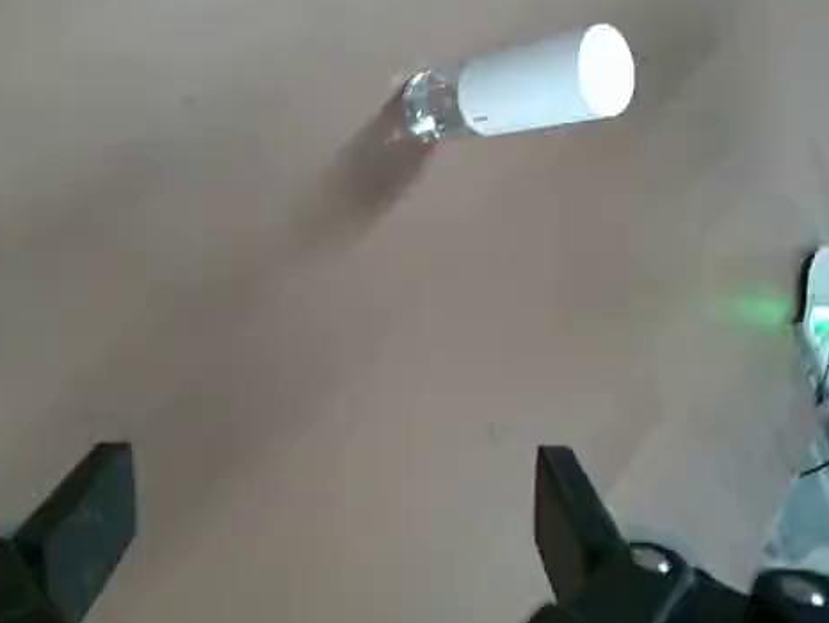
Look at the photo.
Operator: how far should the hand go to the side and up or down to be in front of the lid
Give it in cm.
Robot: right 15.2 cm / up 11.6 cm
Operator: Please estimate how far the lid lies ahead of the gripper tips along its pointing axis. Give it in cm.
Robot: 30.6 cm
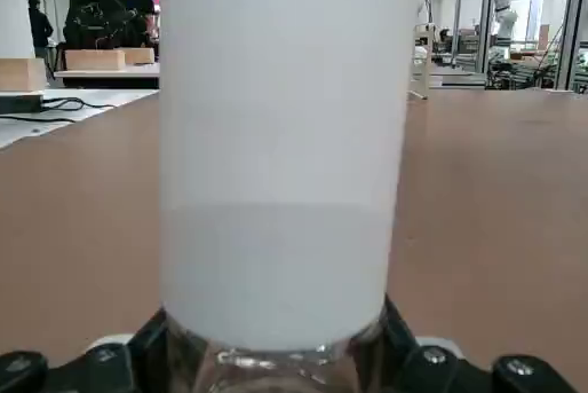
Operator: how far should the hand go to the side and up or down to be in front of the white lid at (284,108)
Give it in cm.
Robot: right 0.5 cm / up 6.9 cm
